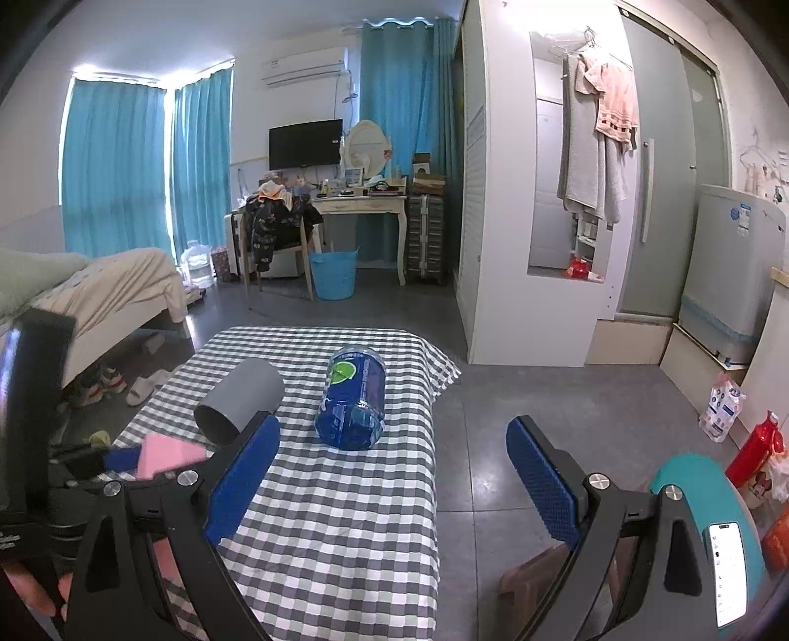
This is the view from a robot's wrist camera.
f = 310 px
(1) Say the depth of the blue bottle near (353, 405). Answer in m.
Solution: About 0.270 metres.
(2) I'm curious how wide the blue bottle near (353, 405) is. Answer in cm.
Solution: 6.2 centimetres or so.
